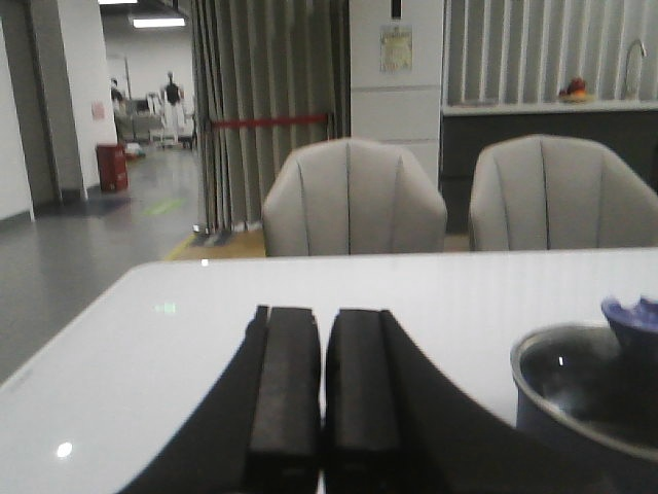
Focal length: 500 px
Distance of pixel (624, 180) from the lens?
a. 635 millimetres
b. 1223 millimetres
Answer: b
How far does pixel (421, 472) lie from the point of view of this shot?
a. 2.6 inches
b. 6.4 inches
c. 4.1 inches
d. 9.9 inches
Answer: a
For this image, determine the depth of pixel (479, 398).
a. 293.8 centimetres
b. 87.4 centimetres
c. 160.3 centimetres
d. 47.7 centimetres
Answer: d
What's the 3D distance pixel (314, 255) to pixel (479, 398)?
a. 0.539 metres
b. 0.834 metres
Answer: b
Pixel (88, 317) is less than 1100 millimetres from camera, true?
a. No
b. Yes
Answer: b
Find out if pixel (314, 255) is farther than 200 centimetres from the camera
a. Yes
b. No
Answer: b
